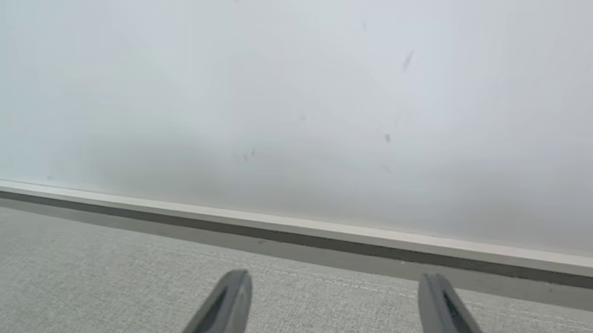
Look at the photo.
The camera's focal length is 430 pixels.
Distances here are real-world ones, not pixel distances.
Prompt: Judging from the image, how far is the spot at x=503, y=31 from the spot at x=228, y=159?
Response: About 38.0 centimetres

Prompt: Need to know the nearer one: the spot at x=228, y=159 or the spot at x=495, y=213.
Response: The spot at x=495, y=213

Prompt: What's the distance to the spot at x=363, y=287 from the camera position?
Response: About 25.9 centimetres

